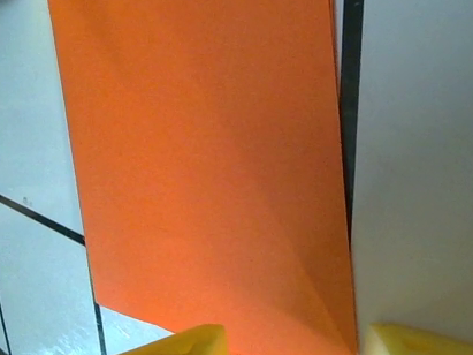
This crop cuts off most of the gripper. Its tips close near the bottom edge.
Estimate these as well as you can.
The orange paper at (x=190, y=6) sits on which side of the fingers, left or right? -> Left
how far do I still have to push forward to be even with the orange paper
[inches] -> 1.5 inches
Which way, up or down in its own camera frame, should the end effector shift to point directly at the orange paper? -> Up
